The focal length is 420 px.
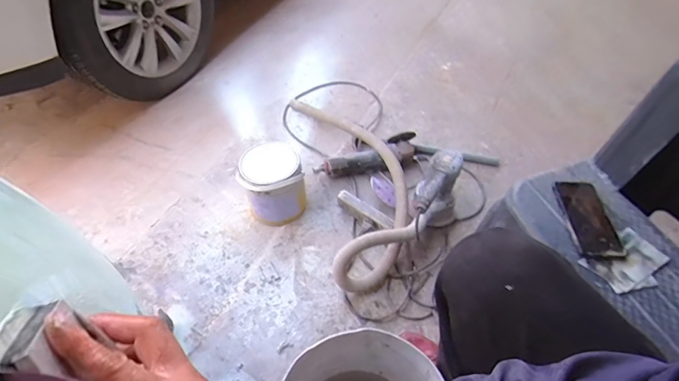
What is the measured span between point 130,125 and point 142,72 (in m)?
0.223

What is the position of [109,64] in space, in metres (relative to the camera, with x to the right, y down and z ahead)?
(-0.810, -0.445, 1.464)

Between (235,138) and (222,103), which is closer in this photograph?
(235,138)

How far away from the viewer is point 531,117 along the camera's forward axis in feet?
4.489

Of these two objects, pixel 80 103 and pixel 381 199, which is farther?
pixel 80 103

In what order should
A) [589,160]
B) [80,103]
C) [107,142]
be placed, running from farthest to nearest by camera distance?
1. [80,103]
2. [107,142]
3. [589,160]

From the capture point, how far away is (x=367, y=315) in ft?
3.146

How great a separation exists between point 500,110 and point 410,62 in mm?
451

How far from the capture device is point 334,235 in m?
1.109

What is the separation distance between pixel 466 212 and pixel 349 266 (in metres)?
0.372

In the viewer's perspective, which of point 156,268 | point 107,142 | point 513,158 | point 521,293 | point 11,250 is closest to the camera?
point 11,250

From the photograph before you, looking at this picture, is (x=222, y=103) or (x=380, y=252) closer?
(x=380, y=252)

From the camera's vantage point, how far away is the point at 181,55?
1.763m

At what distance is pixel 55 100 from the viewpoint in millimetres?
1860

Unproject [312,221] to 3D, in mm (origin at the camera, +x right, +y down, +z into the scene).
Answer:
(-73, 85, 1146)

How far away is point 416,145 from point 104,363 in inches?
43.96

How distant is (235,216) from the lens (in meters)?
1.164

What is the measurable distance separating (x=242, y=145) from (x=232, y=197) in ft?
0.724

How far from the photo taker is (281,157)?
3.541 feet

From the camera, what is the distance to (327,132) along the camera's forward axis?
139.6 cm

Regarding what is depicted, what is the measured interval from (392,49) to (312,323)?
1.299m

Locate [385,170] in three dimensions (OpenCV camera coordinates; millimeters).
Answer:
(133, -57, 1204)

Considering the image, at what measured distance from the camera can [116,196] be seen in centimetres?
126.9
